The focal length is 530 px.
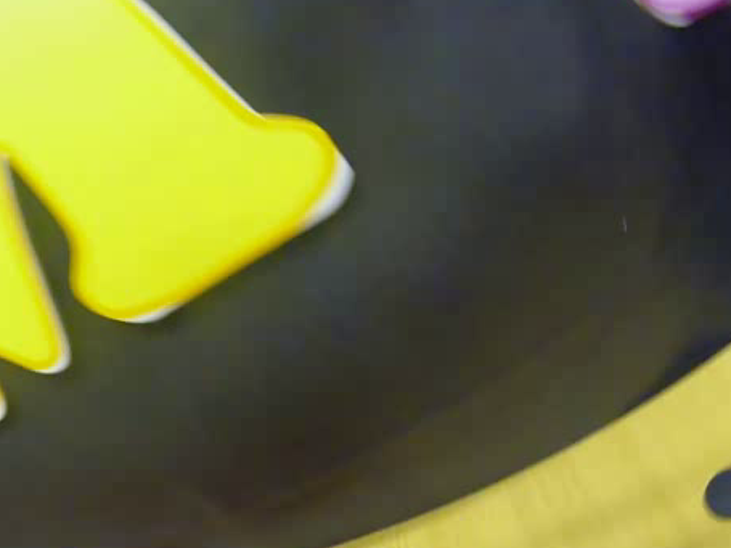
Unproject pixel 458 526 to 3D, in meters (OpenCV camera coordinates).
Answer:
(0.107, 0.265, 0.442)

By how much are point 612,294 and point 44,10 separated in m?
0.42

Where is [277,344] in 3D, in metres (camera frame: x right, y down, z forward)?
(-0.054, 0.049, 0.310)

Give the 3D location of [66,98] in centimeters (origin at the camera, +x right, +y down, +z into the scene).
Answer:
(-15.4, -11.7, 23.6)

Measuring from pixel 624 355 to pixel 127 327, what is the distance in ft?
1.26

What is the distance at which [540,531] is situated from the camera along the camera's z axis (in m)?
0.40

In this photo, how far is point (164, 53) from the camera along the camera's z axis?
0.789 feet

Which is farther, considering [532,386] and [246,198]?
[532,386]

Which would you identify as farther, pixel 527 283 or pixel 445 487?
pixel 445 487

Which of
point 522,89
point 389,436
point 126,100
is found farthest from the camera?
point 389,436

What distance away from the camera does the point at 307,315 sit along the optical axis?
307 millimetres

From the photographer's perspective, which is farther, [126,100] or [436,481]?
[436,481]

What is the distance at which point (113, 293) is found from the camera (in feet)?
0.92

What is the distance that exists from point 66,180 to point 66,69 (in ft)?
0.24

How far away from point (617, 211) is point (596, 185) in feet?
0.09

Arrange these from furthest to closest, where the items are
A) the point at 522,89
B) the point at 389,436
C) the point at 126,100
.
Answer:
the point at 389,436
the point at 522,89
the point at 126,100

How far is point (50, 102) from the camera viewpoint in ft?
0.77

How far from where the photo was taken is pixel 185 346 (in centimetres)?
30.1

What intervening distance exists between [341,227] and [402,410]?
157 millimetres

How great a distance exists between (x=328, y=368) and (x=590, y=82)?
28.4 centimetres

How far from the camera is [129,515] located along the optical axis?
35.6 centimetres

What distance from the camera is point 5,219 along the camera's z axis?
0.816 feet

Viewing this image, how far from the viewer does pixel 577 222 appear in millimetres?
330
